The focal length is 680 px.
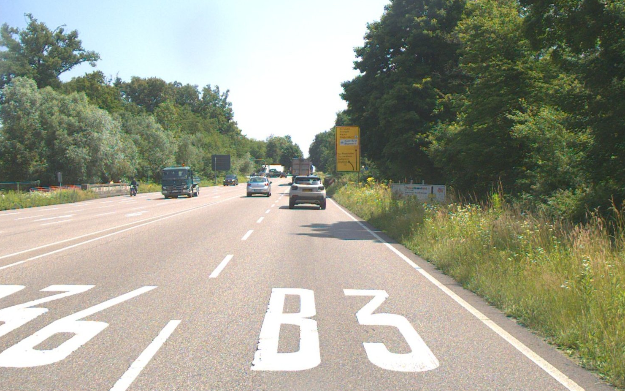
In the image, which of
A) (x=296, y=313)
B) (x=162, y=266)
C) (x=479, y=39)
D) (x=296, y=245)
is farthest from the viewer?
(x=479, y=39)

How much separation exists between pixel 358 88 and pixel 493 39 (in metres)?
20.1

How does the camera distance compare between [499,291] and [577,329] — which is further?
[499,291]

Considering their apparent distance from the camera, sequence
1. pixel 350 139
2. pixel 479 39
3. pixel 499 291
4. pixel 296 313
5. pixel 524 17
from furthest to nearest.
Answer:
1. pixel 350 139
2. pixel 479 39
3. pixel 524 17
4. pixel 499 291
5. pixel 296 313

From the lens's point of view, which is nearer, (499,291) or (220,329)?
(220,329)

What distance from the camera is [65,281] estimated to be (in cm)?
964

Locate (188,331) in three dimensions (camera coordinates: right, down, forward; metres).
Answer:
(-1.23, 1.29, 6.86)

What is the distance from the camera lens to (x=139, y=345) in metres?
6.20

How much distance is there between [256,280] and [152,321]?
2.99 metres

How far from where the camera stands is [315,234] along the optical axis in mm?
18012

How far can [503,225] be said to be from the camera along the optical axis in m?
12.1

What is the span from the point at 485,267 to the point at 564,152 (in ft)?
69.2

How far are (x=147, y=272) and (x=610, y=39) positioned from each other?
54.4 ft

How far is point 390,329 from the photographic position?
700 cm

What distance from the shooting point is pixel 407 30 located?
51.8 metres

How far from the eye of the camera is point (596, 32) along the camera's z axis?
20.6 meters

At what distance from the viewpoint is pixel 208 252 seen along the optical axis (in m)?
13.3

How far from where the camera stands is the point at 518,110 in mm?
33405

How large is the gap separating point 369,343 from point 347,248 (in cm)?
798

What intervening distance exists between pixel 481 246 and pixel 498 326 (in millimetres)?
4250

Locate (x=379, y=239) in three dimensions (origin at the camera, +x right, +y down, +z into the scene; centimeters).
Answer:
(165, 102, 1675)

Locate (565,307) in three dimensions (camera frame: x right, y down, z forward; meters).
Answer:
(2.56, 1.08, 6.91)

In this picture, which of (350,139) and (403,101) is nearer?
(403,101)
